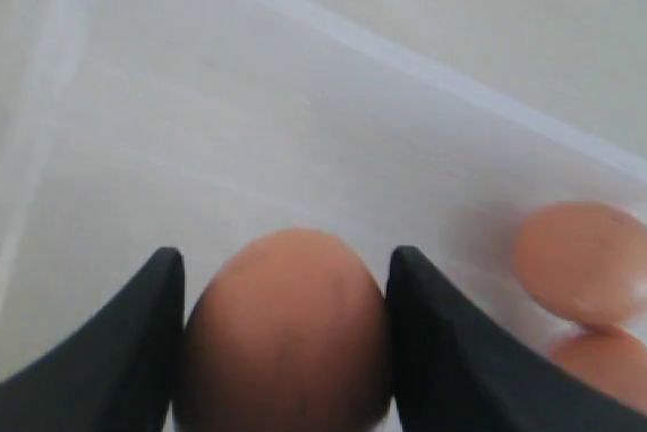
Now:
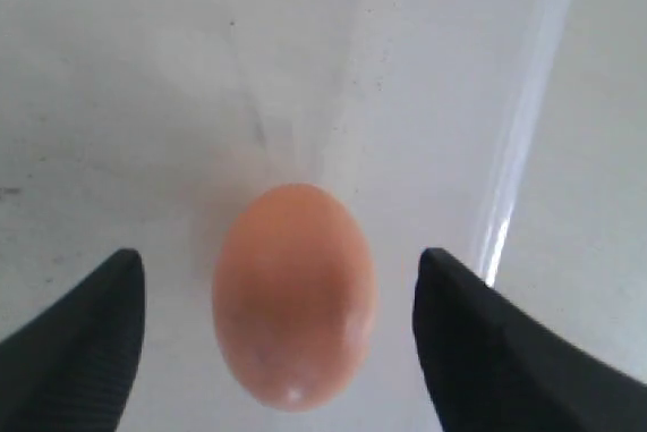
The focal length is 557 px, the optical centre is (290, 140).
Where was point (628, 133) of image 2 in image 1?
out of view
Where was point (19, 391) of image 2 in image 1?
on the gripper
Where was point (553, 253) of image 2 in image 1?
out of view
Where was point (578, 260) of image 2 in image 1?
out of view
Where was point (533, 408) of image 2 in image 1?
on the gripper
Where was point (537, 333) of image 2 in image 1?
on the gripper
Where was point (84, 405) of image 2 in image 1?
on the gripper
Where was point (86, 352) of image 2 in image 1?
on the gripper
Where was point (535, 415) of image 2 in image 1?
on the gripper
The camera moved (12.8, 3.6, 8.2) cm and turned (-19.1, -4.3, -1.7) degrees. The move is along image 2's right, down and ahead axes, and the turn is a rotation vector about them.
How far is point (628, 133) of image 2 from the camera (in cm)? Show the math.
Match in image 1: out of view, so can't triangulate
Estimated depth ≈ 20.5 cm
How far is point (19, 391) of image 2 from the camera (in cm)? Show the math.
Match in image 1: it moves with the camera, so can't triangulate
Estimated depth ≈ 6.9 cm
